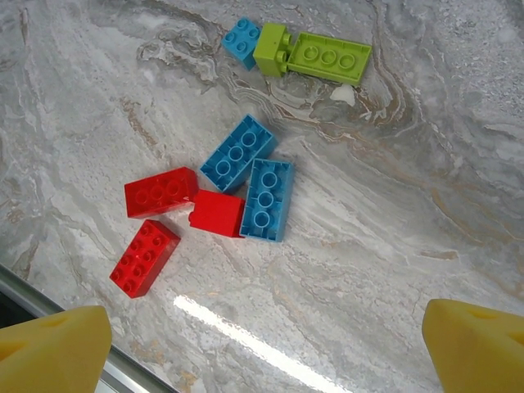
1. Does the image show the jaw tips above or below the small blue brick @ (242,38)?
Below
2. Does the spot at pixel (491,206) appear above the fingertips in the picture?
Yes
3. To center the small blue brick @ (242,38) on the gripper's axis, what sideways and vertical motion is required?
Left 1.8 centimeters / up 7.8 centimeters
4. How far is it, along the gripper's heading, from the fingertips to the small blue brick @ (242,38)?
24.9 centimeters
